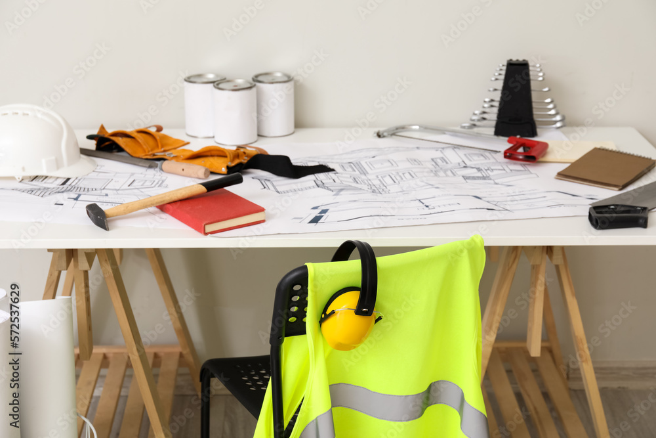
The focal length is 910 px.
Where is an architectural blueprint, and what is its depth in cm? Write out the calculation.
Pixel: (408, 188)
Edge pixels: (235, 191), (605, 191)
Size in the image = 605 - 235 = 370 px
Physical size ≈ 70.8 cm
Distance from the camera = focal length · physical size / size in the image = 910 · 70.8 / 370 = 174.1 cm
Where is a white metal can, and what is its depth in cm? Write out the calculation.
Pixel: (235, 112)
Edge pixels: (234, 79), (235, 144)
Size in the image = √((235 - 234)² + (144 - 79)²) = 65 px
Physical size ≈ 14.1 cm
Distance from the camera = focal length · physical size / size in the image = 910 · 14.1 / 65 = 197.4 cm
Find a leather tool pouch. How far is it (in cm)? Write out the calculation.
Pixel: (201, 156)
Edge pixels: (86, 136), (332, 170)
Size in the image = √((332 - 86)² + (170 - 136)²) = 248 px
Physical size ≈ 50.7 cm
Distance from the camera = focal length · physical size / size in the image = 910 · 50.7 / 248 = 186.0 cm
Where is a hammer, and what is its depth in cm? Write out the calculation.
Pixel: (159, 199)
Edge pixels: (89, 218), (243, 177)
Size in the image = √((243 - 89)² + (218 - 177)²) = 159 px
Physical size ≈ 28.2 cm
Distance from the camera = focal length · physical size / size in the image = 910 · 28.2 / 159 = 161.4 cm
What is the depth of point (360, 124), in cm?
214.2
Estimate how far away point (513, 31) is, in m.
2.067
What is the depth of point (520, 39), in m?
2.073
